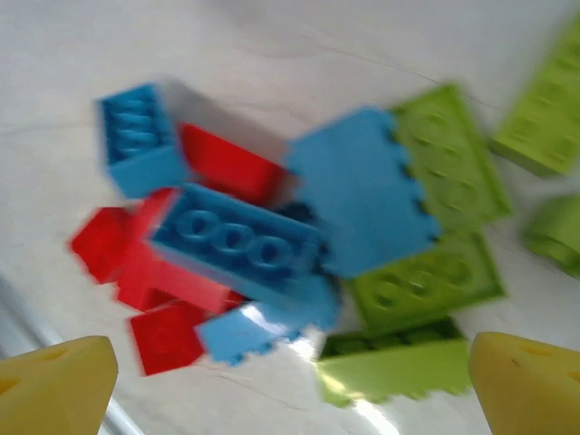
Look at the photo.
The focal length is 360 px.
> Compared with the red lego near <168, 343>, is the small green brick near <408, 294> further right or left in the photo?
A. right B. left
A.
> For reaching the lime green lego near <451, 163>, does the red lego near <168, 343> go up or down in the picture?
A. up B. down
A.
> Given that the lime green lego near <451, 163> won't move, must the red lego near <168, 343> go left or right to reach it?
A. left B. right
B.
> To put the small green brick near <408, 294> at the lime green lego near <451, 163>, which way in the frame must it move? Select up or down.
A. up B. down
A.
